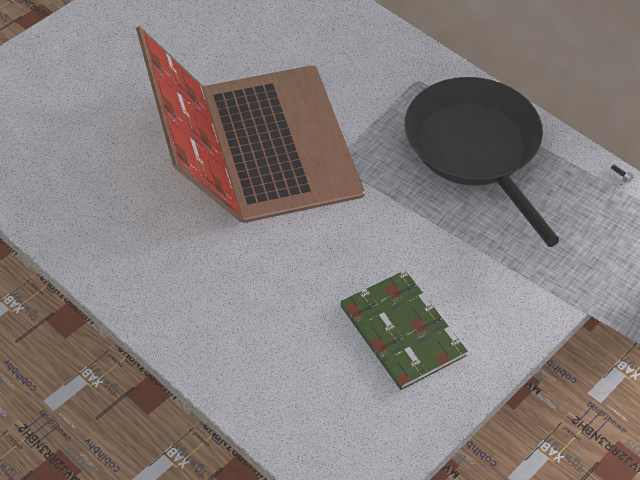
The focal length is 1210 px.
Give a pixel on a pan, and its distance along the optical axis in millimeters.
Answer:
(478,137), 2146 millimeters

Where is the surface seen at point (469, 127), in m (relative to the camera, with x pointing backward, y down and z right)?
(-2.160, -0.200, 0.266)

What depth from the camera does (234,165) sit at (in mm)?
2093

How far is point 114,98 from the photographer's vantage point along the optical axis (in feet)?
7.227

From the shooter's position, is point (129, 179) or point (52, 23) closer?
point (129, 179)

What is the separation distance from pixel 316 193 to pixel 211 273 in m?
0.233

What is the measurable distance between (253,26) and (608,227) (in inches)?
30.61

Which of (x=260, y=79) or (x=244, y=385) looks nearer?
(x=244, y=385)

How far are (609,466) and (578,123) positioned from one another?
2.454 ft

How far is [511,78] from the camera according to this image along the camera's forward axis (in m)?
2.757

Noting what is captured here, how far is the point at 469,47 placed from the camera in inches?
110.20

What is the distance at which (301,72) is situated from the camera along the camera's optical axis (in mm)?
2230

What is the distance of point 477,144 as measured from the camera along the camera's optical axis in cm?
213.6

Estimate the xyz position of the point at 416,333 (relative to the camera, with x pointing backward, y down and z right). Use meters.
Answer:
(-1.886, 0.145, 0.150)

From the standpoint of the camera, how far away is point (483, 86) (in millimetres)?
2180

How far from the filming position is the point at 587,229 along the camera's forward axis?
2.029 m

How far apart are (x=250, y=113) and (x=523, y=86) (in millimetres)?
830

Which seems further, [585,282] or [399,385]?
[585,282]
